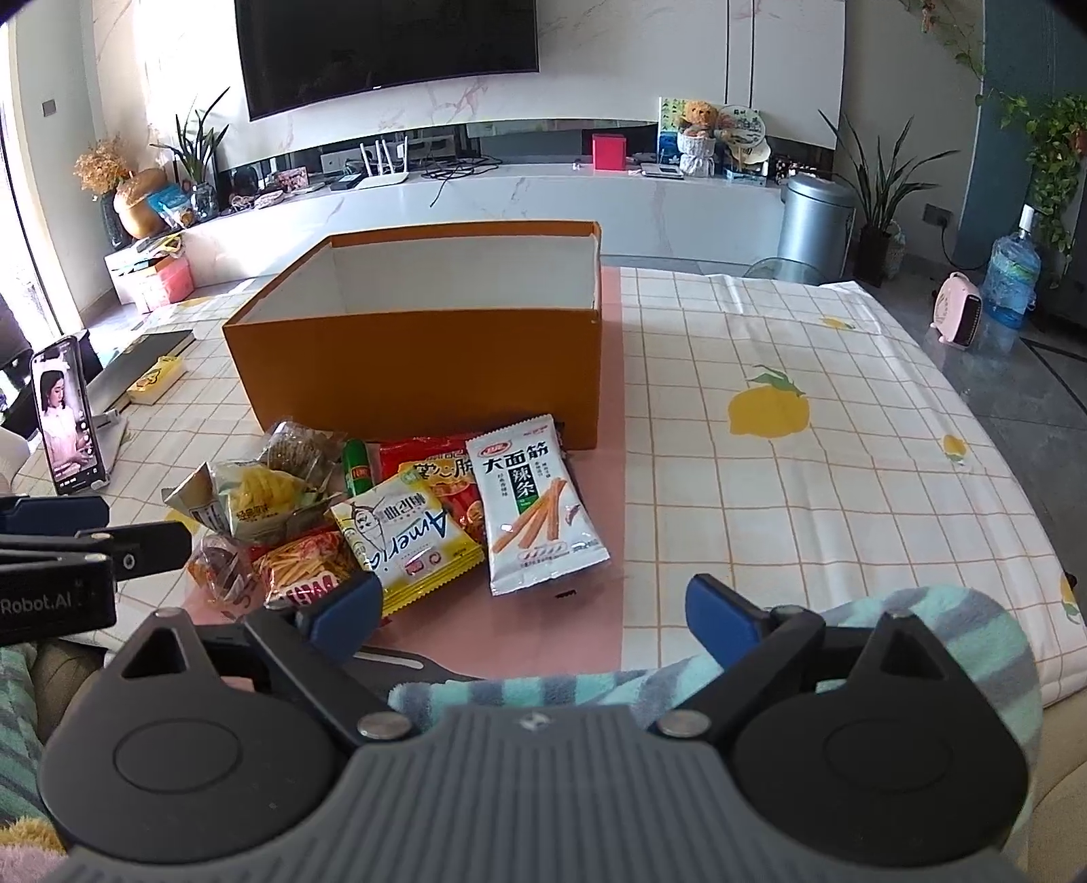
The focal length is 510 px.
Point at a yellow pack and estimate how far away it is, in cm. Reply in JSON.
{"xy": [398, 528], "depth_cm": 28.8}
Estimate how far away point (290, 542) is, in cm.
27.7
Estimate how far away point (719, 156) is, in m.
1.531
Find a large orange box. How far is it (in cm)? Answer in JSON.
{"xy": [432, 329], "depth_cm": 31.7}
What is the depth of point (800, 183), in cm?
127.6
